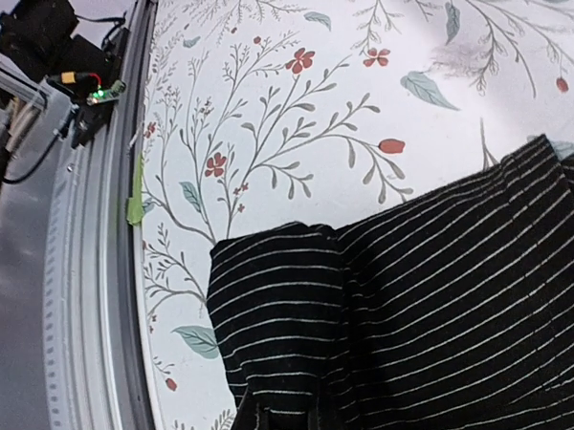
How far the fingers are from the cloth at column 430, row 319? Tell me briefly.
That's about 2.0 in.
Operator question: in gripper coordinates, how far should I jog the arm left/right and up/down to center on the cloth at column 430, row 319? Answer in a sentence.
Move the gripper 1.7 in to the right and 0.9 in up.
